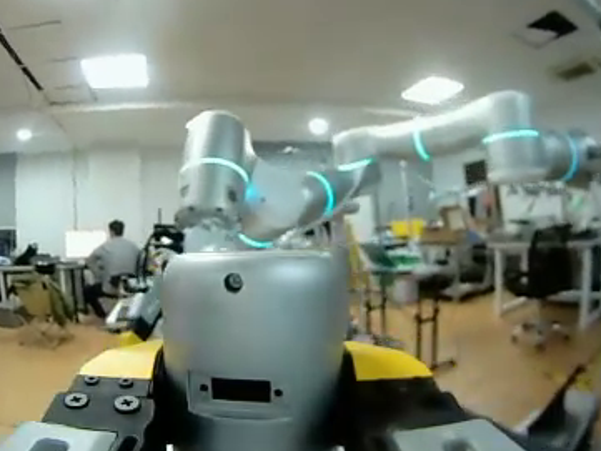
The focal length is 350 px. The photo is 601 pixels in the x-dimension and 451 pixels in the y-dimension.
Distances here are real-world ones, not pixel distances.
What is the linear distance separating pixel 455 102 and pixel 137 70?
397.3 centimetres

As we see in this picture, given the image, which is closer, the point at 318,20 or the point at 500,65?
the point at 318,20

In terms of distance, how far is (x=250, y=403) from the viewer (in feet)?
0.246

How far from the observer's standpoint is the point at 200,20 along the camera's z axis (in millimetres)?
2234

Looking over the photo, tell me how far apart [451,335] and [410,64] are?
8.583ft

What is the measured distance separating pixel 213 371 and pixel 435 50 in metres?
3.554

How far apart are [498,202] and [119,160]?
210.55 inches

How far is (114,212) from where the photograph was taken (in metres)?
4.404

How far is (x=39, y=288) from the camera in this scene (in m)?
2.722

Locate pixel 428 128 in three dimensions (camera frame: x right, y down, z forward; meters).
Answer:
(0.277, -0.199, 0.698)

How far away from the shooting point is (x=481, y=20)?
7.594 ft

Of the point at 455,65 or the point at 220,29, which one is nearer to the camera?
the point at 220,29

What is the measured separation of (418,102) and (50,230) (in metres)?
5.378

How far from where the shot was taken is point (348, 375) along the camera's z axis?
90 mm

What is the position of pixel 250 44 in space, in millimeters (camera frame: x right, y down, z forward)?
(-399, -1534, 2687)

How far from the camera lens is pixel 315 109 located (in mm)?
4331

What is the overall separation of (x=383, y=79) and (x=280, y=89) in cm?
115.7

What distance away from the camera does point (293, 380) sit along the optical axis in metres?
0.076

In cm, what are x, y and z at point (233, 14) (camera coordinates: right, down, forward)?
(-45.8, -154.0, 220.9)

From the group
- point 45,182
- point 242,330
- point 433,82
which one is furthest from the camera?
point 45,182

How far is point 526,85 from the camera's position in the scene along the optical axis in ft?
11.921

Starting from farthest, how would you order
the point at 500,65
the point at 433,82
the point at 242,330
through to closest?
1. the point at 433,82
2. the point at 500,65
3. the point at 242,330

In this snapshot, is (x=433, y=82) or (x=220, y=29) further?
(x=433, y=82)
